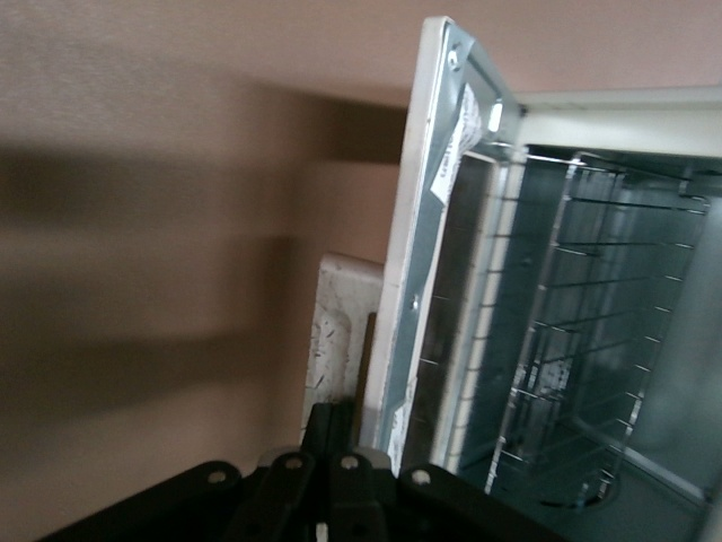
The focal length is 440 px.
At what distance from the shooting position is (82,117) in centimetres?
16.8

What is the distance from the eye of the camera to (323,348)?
0.155m

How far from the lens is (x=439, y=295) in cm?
30.5

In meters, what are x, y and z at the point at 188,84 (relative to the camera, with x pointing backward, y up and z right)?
(-0.186, 0.081, -0.076)

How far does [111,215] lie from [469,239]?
200 mm

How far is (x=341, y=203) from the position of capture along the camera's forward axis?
248mm

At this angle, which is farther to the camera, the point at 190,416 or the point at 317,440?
the point at 190,416

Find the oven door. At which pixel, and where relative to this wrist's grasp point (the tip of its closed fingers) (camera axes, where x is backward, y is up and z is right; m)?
(434,226), offset (0.018, 0.068, 0.031)

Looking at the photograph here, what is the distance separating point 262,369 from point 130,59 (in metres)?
0.164

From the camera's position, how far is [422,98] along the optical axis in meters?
0.122

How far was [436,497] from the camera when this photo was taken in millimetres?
94

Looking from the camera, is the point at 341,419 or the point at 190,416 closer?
the point at 341,419

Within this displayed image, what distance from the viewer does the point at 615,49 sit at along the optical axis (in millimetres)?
360

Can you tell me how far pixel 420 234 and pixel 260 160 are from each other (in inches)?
4.62

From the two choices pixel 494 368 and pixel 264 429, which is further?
pixel 494 368

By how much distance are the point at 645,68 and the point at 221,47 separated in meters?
0.394

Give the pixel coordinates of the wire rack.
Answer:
(587, 339)

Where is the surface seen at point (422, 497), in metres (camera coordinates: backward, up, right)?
(-0.096, -0.050, 0.013)

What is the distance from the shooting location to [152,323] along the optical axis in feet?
0.675
